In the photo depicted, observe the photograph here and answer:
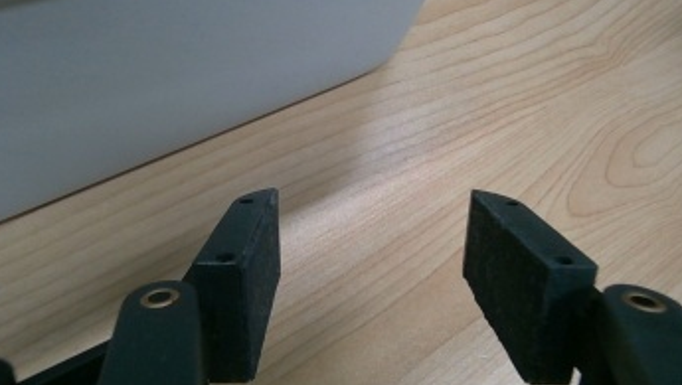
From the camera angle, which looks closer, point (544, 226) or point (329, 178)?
point (544, 226)

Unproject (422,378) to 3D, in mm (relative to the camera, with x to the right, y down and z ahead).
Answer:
(25, 58, 133)

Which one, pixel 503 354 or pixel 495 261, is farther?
pixel 503 354

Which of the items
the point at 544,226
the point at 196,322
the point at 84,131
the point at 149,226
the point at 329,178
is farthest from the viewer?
the point at 329,178

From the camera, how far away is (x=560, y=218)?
175 millimetres

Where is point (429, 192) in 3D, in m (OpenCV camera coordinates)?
(0.034, 0.000, 0.167)

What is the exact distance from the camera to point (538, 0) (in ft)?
0.800

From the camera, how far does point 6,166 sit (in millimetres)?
105

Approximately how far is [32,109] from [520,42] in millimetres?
214

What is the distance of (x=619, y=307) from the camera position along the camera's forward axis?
6.4cm

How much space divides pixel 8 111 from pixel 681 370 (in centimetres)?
12.6

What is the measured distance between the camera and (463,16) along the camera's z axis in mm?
222

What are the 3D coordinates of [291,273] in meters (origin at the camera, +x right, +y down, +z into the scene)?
(-0.016, 0.026, 0.139)

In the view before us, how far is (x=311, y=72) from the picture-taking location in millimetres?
154

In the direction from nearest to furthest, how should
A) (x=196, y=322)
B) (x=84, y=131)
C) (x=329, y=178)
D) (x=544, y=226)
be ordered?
(x=196, y=322), (x=544, y=226), (x=84, y=131), (x=329, y=178)

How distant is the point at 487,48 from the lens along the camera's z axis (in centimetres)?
21.4

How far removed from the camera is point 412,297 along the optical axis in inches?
5.71

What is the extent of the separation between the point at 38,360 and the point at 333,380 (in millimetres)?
81

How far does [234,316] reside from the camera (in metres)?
0.073

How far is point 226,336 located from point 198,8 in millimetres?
72

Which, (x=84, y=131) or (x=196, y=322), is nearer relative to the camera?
(x=196, y=322)

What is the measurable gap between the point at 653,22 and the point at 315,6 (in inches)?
9.55
